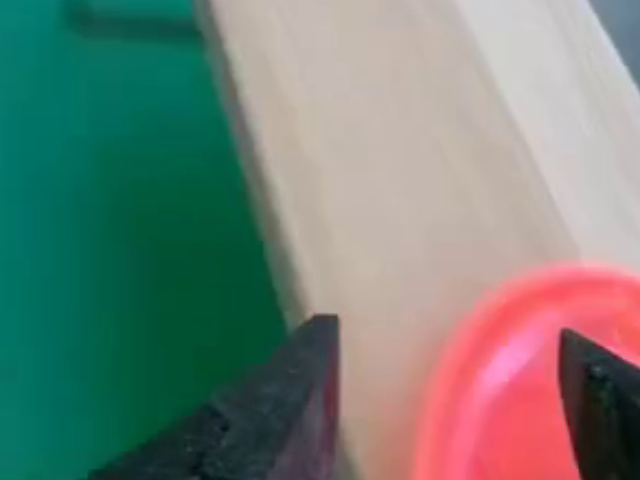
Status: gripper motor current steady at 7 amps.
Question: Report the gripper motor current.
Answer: The gripper motor current is 7 amps.

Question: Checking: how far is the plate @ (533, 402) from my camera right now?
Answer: 17.7 centimetres

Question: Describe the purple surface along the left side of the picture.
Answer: That surface is green, not purple.

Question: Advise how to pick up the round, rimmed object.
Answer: Grip it gently by the rim.

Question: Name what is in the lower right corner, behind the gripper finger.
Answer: A round, pinkish-red dish

